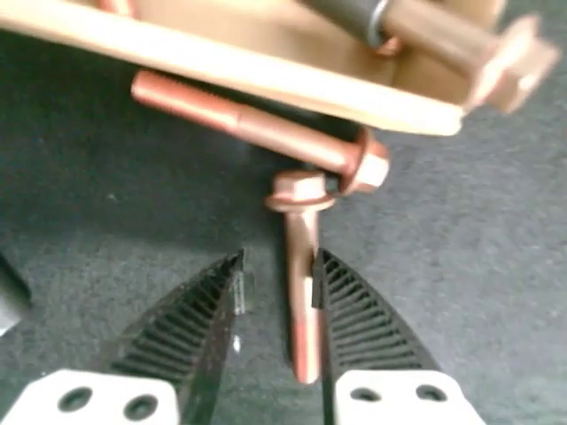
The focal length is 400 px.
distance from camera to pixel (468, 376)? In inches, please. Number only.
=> 5.9
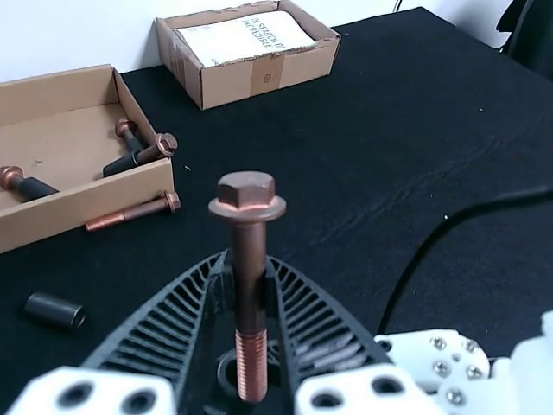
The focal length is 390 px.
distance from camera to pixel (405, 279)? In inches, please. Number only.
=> 12.3
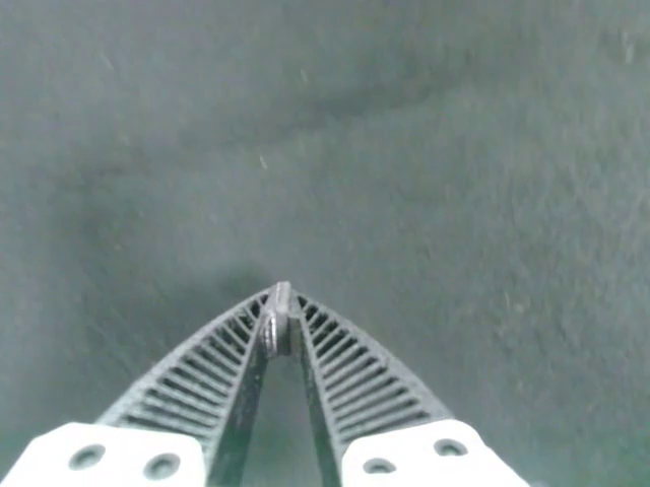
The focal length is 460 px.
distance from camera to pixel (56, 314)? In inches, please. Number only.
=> 6.7
